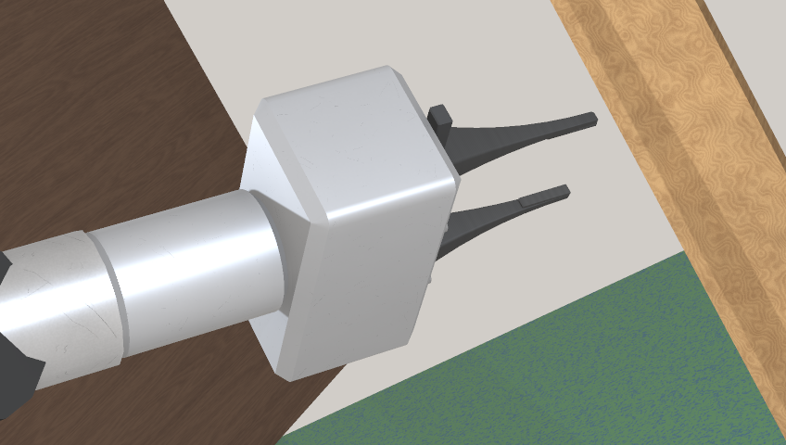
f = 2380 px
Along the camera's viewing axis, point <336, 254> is 83.5 centimetres out.
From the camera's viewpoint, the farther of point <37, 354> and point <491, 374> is point <491, 374>.
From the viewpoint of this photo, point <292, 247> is 84.4 centimetres away.
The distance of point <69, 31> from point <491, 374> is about 124.2 centimetres.
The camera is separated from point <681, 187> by 186.8 centimetres.
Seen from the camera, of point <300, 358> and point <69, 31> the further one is point <69, 31>.
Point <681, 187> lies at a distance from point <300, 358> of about 101.8 centimetres.
